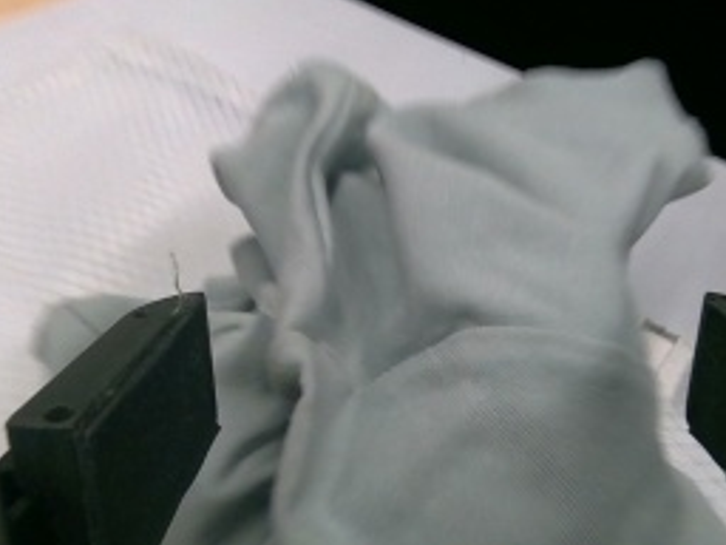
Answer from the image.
<question>From this vantage point, how far off is point <182, 66>? Use inches. Number only.</question>
<answer>13.4</answer>
<question>From this vantage point, how far off is point <69, 66>? Use inches. Number only.</question>
<answer>13.0</answer>
<question>From this vantage point, how far off is point <633, 174>? Use inches. Number only.</question>
<answer>5.6</answer>
<question>From this vantage point, how far off is point <628, 171>? Use inches. Number only.</question>
<answer>5.6</answer>
<question>From this vantage point, how far off is point <531, 245>? Use inches. Number only.</question>
<answer>5.3</answer>
